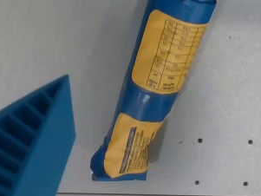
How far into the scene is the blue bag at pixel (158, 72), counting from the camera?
approximately 31.3 centimeters
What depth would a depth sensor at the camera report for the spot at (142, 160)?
approximately 35.1 centimeters
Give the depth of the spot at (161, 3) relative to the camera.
approximately 29.9 centimeters
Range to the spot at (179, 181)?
approximately 39.1 centimeters
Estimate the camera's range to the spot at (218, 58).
approximately 34.1 centimeters
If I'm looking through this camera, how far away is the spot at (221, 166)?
approximately 38.2 centimeters
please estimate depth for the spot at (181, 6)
approximately 29.3 centimeters
